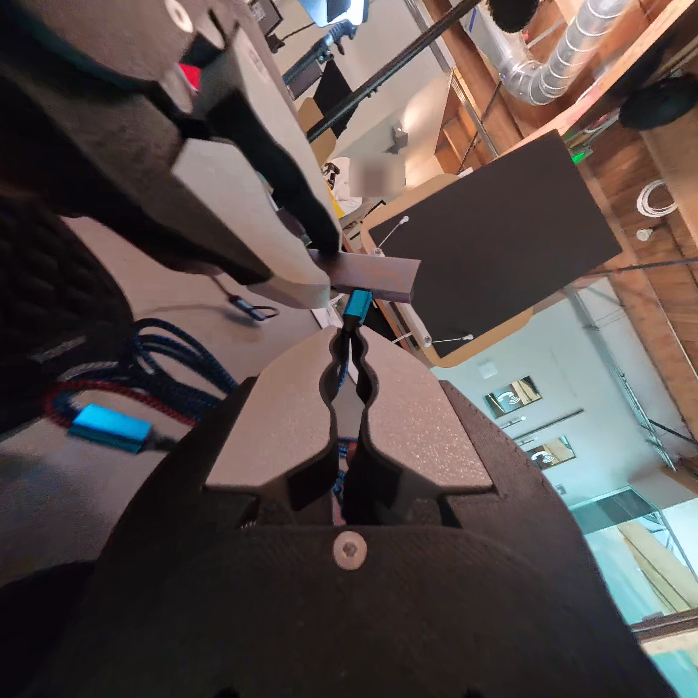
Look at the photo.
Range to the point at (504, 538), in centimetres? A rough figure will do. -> 6 cm.
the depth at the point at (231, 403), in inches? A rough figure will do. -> 3 in.
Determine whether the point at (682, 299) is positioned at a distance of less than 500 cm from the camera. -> Yes.
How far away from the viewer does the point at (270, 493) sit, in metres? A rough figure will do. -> 0.06 m.
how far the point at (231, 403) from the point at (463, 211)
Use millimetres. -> 619 mm.
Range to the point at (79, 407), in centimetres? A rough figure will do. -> 14 cm.
